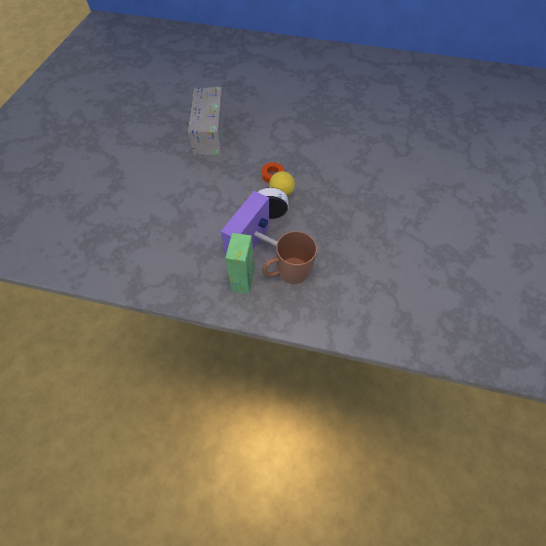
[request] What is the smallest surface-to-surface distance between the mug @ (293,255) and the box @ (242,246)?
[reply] 2.5 centimeters
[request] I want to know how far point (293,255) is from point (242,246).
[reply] 18.2 centimeters
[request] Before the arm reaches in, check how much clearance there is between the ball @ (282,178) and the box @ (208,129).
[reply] 19.0 centimeters
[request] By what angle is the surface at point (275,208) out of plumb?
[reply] 0°
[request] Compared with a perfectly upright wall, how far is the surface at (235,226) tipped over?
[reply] 90°
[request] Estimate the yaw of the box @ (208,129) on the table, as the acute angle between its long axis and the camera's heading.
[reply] 2°
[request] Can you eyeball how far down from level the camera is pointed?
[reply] 61°
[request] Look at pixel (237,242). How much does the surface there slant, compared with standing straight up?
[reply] 90°
